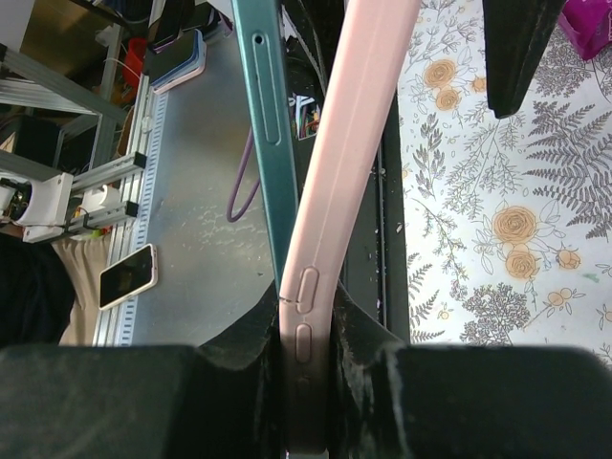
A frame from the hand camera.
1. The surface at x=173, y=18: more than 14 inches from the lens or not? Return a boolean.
True
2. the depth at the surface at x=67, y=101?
Around 78.4 inches.
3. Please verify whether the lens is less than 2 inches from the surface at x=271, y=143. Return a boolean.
False
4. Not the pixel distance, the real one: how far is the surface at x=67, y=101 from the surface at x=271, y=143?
Looks like 94.5 inches.
